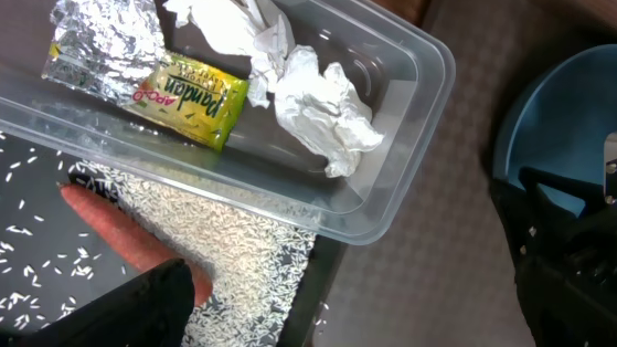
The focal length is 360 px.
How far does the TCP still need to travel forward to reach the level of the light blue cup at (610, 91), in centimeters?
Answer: The forward distance from the fingertips along the gripper's axis to the light blue cup at (610, 91) is 26.3 centimeters.
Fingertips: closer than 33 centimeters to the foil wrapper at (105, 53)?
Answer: Yes
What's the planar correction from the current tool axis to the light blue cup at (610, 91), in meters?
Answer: The sideways and vertical offset from the gripper's axis to the light blue cup at (610, 91) is 0.250 meters right and 0.029 meters down.
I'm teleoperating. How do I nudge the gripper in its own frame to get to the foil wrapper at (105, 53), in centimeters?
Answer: In gripper coordinates, the offset from the fingertips to the foil wrapper at (105, 53) is 16.6 centimeters left, 2.4 centimeters up and 17.2 centimeters forward.
